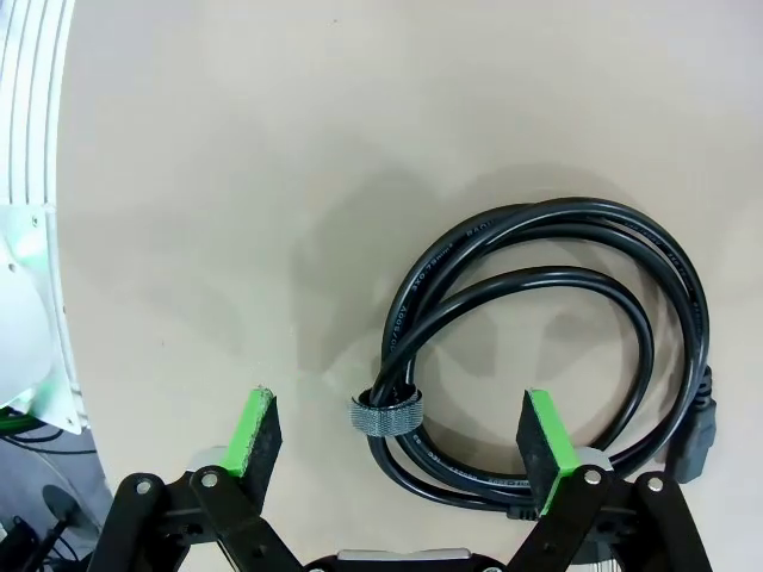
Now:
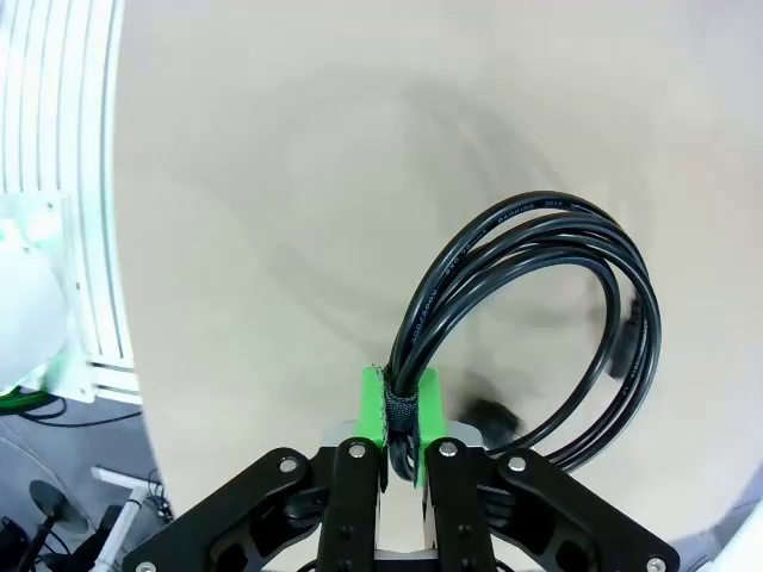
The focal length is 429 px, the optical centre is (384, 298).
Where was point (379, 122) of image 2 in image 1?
[384, 124]
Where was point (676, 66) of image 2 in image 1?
out of view
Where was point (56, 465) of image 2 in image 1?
[70, 472]
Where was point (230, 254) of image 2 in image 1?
[184, 304]
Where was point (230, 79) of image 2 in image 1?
[183, 68]
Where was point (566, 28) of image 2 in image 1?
[648, 3]
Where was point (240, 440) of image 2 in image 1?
hidden
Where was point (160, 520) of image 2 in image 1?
hidden
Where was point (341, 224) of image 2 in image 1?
[328, 272]
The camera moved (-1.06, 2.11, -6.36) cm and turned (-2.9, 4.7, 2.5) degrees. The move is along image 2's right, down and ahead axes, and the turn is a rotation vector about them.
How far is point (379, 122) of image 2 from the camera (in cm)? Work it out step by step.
In image 1: (384, 124)
Lens distortion: too large to triangulate
Depth by eye ≈ 18.8 cm
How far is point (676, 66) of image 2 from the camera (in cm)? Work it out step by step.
In image 1: out of view, so can't triangulate
Depth by eye ≈ 17.3 cm
